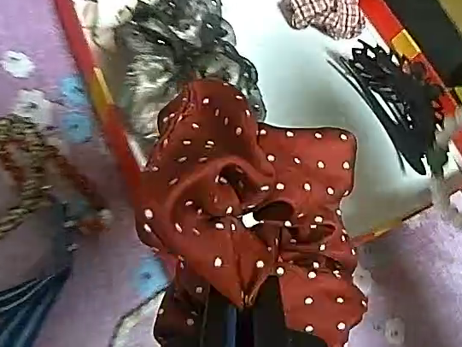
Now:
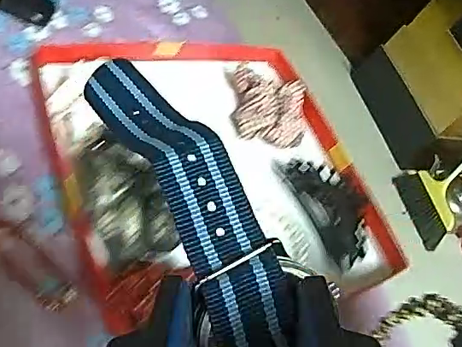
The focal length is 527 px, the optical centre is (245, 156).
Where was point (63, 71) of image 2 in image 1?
out of view
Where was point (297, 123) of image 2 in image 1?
[356, 9]
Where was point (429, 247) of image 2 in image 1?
out of view
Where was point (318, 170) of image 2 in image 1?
[388, 56]
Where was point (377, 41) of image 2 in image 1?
out of view
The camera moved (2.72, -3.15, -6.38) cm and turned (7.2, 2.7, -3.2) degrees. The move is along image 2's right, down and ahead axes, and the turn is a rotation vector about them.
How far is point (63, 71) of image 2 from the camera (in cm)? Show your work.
In image 1: out of view, so can't triangulate
Depth by eye ≈ 39.7 cm
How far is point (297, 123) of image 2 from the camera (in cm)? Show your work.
In image 1: (356, 9)
Lens distortion: too large to triangulate
Depth by eye ≈ 49.1 cm
